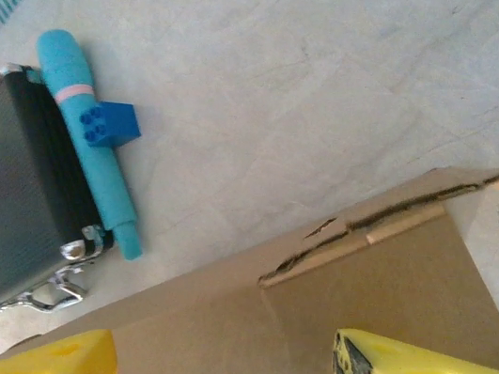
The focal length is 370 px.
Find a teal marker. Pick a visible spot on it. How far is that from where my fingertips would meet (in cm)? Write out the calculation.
Where the fingertips would meet: at (223, 349), depth: about 9.3 cm
Teal marker: at (106, 182), depth: about 35.0 cm
Forward = object depth - fingertip depth = 35.0 - 9.3 = 25.7 cm
Right of the fingertips: about -10.7 cm
Down from the fingertips: about -6.1 cm
Distance = sqrt(forward^2 + right^2 + down^2) = sqrt(25.7^2 + (-10.7)^2 + (-6.1)^2) = 28.5 cm
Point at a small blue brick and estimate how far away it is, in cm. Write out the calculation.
Pixel: (111, 124)
Opposite edges: (81, 129), (136, 119)
Size in pixels = sqrt((136 - 81)^2 + (129 - 119)^2) = 56 px
True size: about 5.0 cm
Distance = focal length * true size / size in pixels = 370 * 5.0 / 56 = 33.0 cm
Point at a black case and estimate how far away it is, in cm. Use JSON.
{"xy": [6, 199], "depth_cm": 38.9}
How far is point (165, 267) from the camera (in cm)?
35.8
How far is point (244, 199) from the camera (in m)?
0.296
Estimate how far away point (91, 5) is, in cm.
36.7
